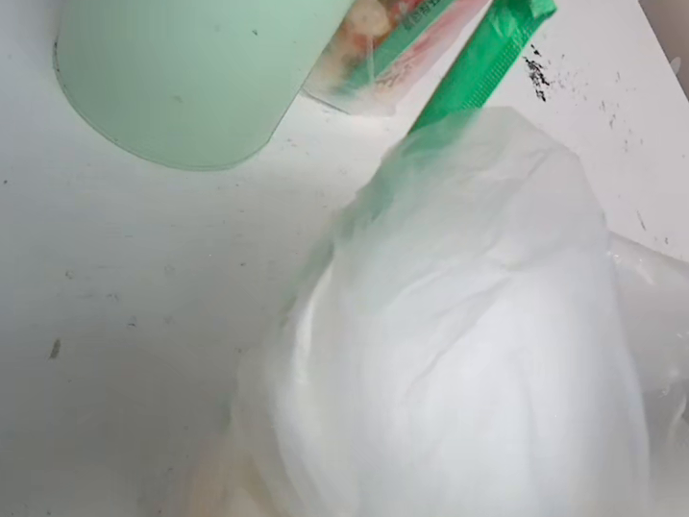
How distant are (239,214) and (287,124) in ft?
0.234

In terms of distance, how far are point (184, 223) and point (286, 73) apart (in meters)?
0.087

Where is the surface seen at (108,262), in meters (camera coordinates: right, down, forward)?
(-0.098, 0.002, 0.341)

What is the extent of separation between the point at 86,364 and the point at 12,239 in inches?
2.31

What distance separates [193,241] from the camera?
0.362 meters

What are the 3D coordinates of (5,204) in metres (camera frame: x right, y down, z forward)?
(-0.134, -0.021, 0.336)

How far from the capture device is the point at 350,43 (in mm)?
406

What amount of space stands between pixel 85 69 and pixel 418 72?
0.178 metres

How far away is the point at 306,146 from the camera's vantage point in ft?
1.384

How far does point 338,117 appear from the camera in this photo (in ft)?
1.461

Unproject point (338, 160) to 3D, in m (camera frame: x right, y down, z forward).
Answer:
(0.000, -0.058, 0.427)

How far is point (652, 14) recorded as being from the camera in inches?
33.18

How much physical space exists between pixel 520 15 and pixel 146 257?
26.0 centimetres

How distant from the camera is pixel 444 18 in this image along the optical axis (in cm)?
37.4

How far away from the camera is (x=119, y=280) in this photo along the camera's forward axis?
13.33 inches

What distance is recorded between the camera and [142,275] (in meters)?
0.344

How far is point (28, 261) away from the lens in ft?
1.077
